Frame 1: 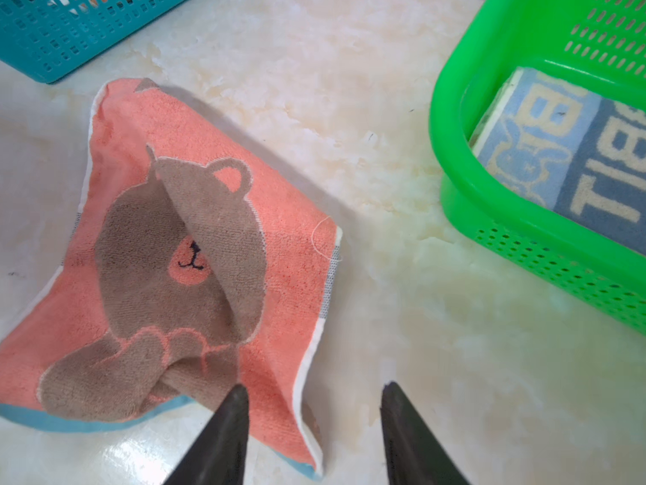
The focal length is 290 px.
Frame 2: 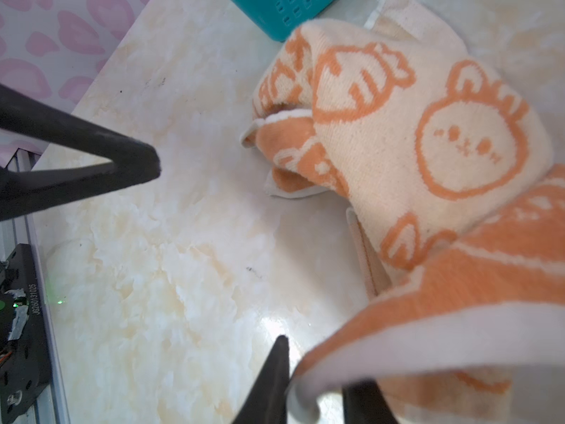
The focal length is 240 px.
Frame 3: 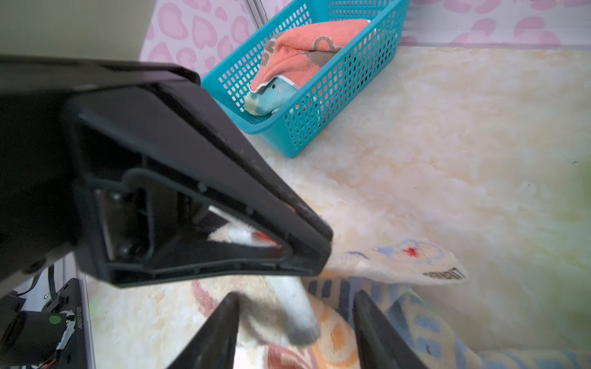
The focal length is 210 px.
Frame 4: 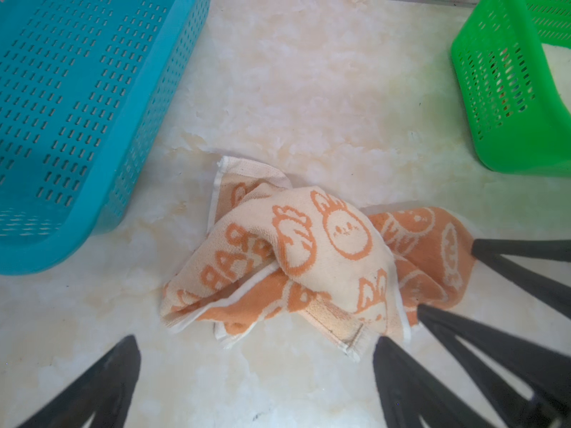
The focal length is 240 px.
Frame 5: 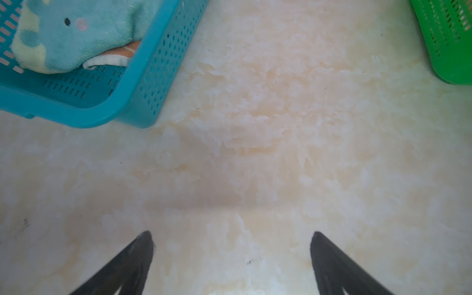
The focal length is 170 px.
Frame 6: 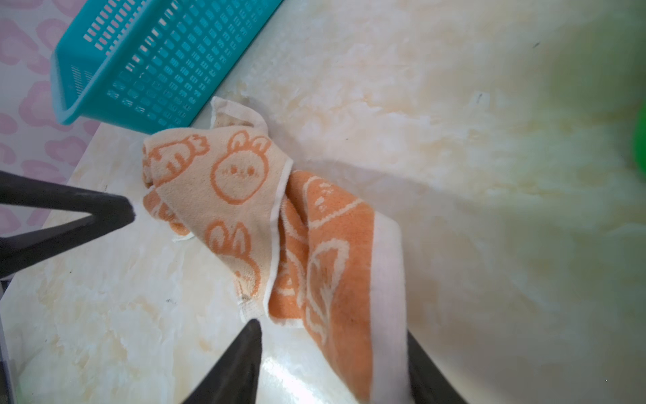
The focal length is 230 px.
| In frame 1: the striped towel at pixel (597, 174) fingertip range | 0.263 m. |
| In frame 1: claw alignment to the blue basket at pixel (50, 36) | Left by 0.249 m, up by 0.123 m. |
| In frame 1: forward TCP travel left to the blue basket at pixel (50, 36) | 0.270 m. |
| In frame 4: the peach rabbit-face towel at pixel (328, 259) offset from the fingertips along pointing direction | 0.082 m. |
